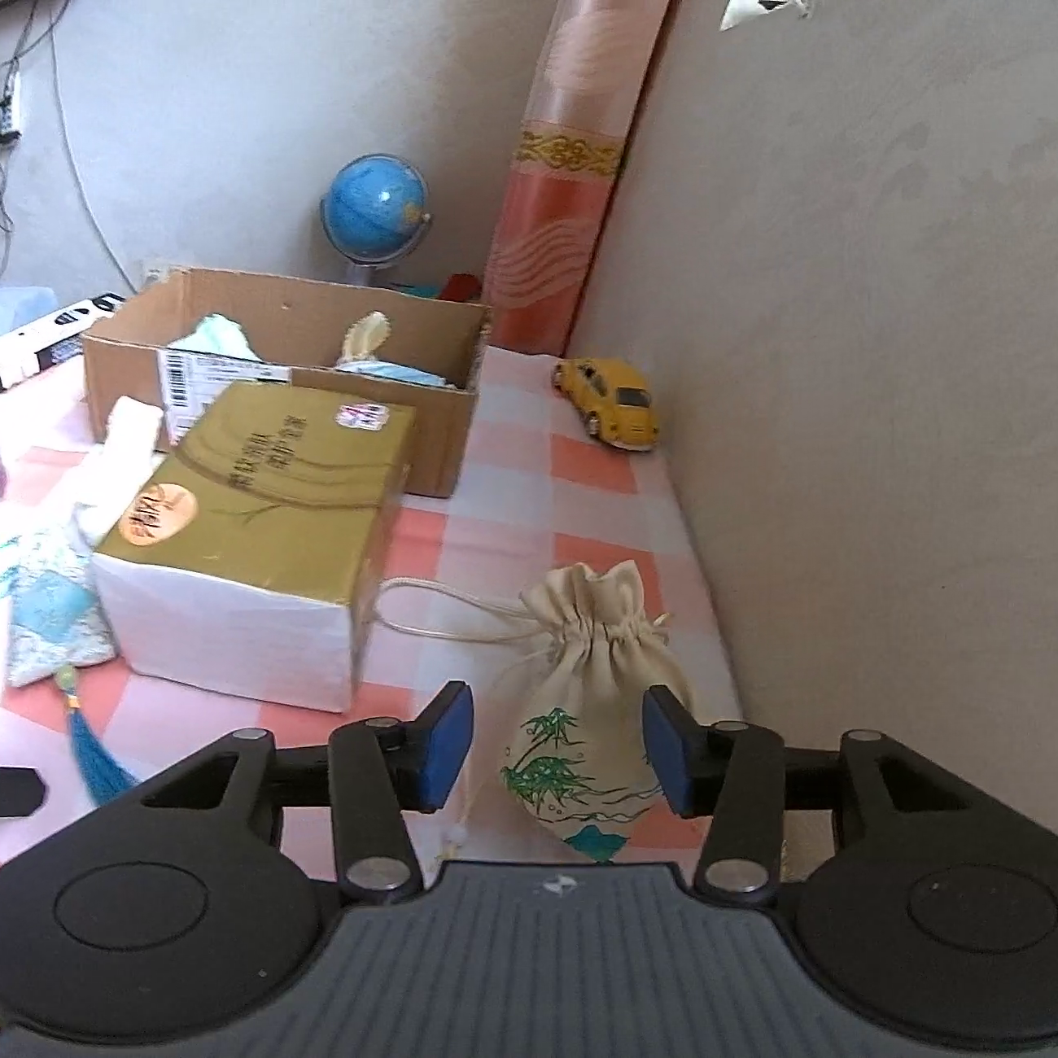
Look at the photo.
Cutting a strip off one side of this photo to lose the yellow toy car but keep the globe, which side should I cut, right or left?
Right.
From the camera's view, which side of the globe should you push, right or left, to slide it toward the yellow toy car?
Left.
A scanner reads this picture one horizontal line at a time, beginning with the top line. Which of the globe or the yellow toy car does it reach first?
The globe.
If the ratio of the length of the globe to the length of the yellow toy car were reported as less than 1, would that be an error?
Yes.
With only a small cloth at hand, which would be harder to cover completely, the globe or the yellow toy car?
The globe.
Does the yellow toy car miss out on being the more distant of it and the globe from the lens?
Yes.
